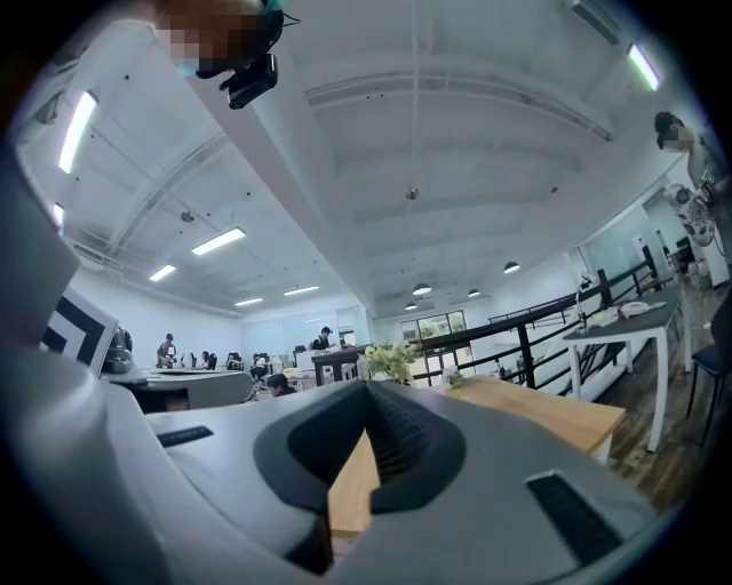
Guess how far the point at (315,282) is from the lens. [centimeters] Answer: I'd estimate 641.3 cm.
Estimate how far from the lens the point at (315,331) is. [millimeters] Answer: Looks like 5924 mm.
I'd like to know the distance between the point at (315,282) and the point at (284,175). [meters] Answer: 5.585 m or so.
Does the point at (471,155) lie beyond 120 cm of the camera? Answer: Yes.
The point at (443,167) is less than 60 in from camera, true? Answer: No.
